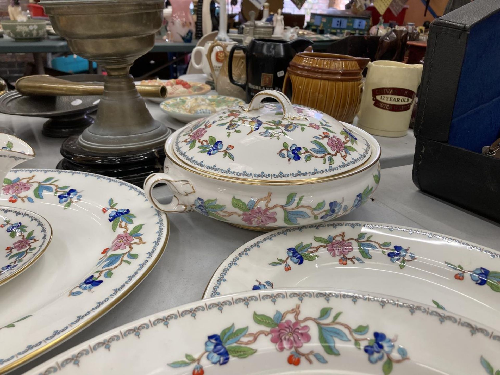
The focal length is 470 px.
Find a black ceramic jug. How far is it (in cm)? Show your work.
Location: (266, 63)
Endpoints: (232, 83), (306, 38)
Span in pixels = √((306 − 232)² + (83 − 38)²) = 87 px
Actual span ≈ 15.3 cm
Depth = focal length × actual span / span in pixels = 470 × 15.3 / 87 = 82.7 cm
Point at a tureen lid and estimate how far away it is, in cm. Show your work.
Location: (271, 142)
Endpoints: (174, 139), (372, 145)
Span in pixels = √((372 − 174)² + (145 − 139)²) = 198 px
Actual span ≈ 22.1 cm
Depth = focal length × actual span / span in pixels = 470 × 22.1 / 198 = 52.5 cm
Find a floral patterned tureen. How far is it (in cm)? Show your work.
Location: (268, 166)
Endpoints: (146, 180), (378, 164)
Span in pixels = √((378 − 146)² + (180 − 164)²) = 233 px
Actual span ≈ 25.4 cm
Depth = focal length × actual span / span in pixels = 470 × 25.4 / 233 = 51.2 cm
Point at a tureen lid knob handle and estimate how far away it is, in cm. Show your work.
Location: (280, 99)
Endpoints: (253, 96), (306, 119)
Span in pixels = √((306 − 253)² + (119 − 96)²) = 58 px
Actual span ≈ 6.7 cm
Depth = focal length × actual span / span in pixels = 470 × 6.7 / 58 = 54.3 cm
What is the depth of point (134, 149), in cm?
64.6
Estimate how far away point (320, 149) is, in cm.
52.2
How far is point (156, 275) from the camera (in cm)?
50.4
